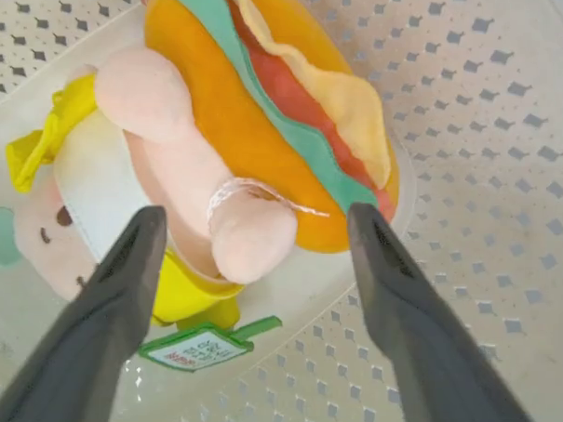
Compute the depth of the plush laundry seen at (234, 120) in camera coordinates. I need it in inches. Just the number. 6.5
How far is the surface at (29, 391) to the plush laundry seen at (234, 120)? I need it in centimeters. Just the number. 11.9
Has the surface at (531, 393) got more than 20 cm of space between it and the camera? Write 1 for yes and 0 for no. 0
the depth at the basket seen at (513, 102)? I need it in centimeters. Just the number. 15.4
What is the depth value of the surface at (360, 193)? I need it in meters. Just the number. 0.170
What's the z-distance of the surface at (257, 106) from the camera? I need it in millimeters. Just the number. 163
